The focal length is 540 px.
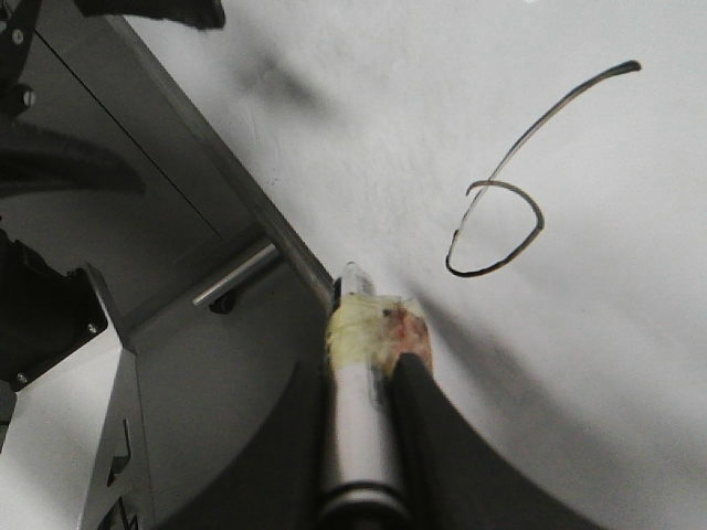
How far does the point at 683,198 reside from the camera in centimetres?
16.7

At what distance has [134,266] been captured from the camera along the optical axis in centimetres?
143.6

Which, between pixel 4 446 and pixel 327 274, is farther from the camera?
pixel 4 446

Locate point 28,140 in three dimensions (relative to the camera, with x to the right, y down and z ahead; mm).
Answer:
(-118, -40, 195)

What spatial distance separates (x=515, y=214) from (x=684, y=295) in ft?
0.22

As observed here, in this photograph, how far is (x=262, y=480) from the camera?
70 mm

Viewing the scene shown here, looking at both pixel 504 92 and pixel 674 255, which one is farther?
pixel 504 92

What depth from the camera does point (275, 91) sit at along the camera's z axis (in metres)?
0.35

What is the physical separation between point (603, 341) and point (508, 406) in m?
0.06

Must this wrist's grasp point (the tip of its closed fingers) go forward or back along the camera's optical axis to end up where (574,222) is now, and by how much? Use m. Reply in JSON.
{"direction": "forward", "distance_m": 0.078}

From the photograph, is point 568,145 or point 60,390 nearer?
point 568,145

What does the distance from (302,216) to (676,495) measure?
0.776 ft

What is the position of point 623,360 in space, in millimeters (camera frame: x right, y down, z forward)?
(91, 37, 188)

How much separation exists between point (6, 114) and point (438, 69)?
0.18 metres

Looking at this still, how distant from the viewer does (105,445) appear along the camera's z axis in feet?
1.60

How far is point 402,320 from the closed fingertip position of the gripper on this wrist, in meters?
0.02

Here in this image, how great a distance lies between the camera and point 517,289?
0.718ft

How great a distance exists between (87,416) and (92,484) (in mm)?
59

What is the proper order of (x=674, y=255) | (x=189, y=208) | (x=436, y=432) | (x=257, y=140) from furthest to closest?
1. (x=189, y=208)
2. (x=257, y=140)
3. (x=674, y=255)
4. (x=436, y=432)

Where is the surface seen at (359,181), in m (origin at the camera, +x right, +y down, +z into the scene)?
(0.001, -0.039, 0.291)

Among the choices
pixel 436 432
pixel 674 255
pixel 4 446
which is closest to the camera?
pixel 436 432

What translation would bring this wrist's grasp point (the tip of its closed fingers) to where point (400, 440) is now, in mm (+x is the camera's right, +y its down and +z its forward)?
(6, 0, -26)

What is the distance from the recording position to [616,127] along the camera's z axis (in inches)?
7.08

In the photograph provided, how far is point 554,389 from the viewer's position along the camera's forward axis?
21.1 centimetres

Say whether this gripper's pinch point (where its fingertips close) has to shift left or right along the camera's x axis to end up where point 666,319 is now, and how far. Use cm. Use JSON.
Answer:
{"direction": "right", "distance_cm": 9.8}

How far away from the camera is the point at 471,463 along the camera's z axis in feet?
0.24

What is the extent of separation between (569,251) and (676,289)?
37 mm
